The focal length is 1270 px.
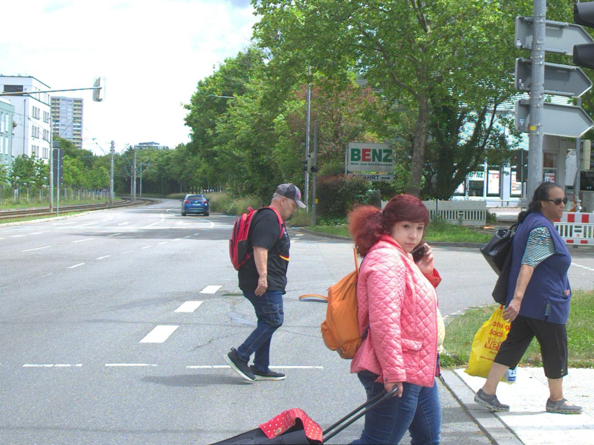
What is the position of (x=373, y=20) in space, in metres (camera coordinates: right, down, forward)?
(2.62, -6.85, 43.48)

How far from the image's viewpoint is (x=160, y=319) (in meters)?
14.9

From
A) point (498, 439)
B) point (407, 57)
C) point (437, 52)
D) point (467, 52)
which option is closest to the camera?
point (498, 439)

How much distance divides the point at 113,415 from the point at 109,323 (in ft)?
18.6

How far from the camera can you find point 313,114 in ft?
202

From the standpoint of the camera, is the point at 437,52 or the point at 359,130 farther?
the point at 359,130

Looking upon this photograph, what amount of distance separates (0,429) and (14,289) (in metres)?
11.3

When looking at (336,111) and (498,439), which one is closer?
(498,439)

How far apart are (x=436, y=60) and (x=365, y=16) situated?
11.7 feet

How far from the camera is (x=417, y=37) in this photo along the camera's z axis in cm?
4494

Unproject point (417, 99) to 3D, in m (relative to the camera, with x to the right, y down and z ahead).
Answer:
(4.88, -4.97, 51.44)

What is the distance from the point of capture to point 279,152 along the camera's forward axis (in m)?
65.6

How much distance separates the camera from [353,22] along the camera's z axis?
148 feet

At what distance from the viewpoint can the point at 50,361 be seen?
11305 millimetres

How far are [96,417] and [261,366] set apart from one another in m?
1.87

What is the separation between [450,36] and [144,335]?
29.7 m

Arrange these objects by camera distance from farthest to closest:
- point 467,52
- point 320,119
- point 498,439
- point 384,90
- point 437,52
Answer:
point 320,119
point 384,90
point 437,52
point 467,52
point 498,439

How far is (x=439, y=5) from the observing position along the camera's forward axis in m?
46.8

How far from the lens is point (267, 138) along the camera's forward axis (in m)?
69.7

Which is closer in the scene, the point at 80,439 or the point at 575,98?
the point at 80,439

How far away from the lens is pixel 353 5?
4300 cm

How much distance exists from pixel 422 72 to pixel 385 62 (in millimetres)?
1716

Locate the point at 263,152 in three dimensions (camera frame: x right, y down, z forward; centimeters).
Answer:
(-196, -406, 7420)
